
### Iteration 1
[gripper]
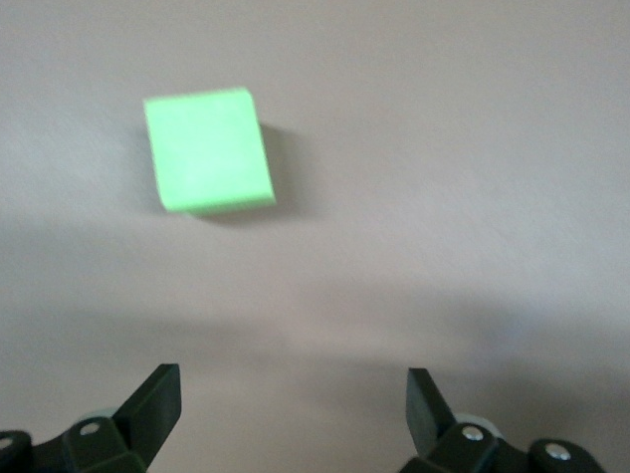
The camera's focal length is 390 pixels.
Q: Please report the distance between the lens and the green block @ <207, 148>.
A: about 21.6 centimeters
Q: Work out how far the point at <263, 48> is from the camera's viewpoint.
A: about 27.5 centimeters

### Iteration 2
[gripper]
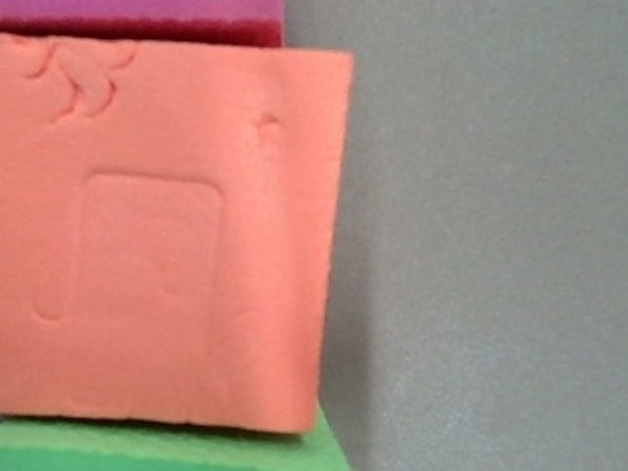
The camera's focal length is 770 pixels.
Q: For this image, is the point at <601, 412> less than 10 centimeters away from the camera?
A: no
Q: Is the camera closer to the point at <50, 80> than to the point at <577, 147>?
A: yes
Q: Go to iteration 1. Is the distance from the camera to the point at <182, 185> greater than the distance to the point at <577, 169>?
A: no
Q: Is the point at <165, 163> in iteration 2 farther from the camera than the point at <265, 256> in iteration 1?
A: no
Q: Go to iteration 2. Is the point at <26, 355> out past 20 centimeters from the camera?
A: no
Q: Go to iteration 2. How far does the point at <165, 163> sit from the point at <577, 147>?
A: about 10.2 centimeters
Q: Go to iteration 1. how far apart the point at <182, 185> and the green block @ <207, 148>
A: about 2.5 centimeters
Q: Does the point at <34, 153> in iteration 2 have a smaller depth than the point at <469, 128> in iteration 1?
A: yes
